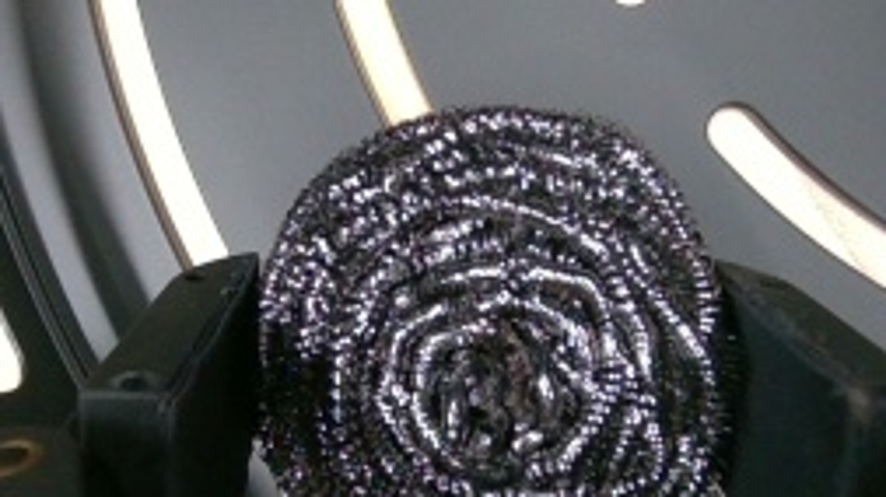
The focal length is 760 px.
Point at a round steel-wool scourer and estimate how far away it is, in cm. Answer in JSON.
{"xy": [495, 421], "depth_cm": 6.8}
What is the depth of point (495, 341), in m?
0.068
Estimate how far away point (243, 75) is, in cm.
12.7
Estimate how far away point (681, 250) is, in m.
0.070
